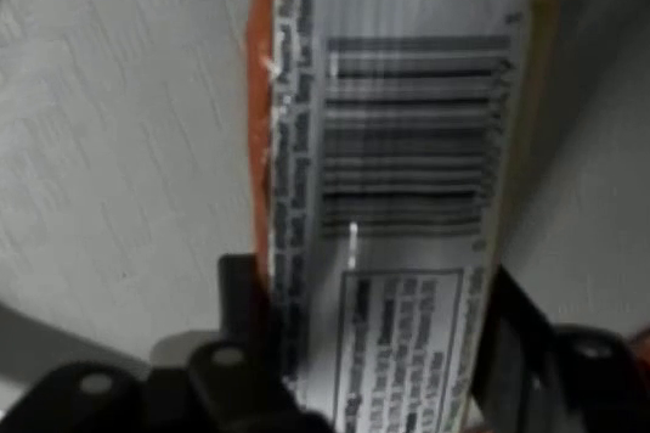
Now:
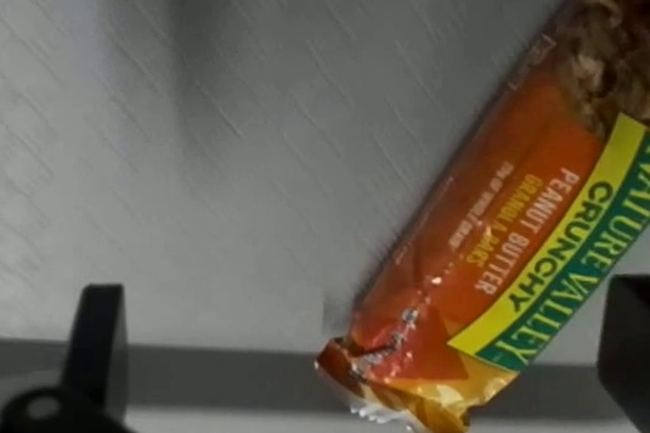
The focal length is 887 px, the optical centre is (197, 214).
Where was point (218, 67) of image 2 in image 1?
hidden
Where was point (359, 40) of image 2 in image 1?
[591, 226]
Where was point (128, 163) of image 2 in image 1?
hidden
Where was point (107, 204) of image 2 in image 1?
hidden
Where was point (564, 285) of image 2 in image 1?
out of view
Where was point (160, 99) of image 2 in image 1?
hidden
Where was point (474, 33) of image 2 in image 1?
out of view
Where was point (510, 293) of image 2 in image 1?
out of view
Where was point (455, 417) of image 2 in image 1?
out of view
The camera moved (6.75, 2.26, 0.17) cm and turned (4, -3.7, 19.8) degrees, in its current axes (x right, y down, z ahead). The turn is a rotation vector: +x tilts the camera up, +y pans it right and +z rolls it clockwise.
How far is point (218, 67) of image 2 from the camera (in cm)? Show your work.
Same point in image 1: hidden, so can't triangulate
Depth by eye ≈ 20.3 cm
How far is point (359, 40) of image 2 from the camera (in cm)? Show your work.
Same point in image 1: (591, 226)
Lens distortion: small
With the camera's turn undone = (591, 226) rotated by (-4, 3.7, -19.8) degrees = (650, 140)
Parallax in x = 650 - 359 = 291 px
Pixels from centre = 650 - 197 = 453 px
Depth = (focal length · move right - pixels from centre · move ahead) / parallax = (887 · 6.75 - 453 · 0.17) / 291 = (5987.25 - 77.01) / 291 = 5910.24 / 291 = 20.3 cm
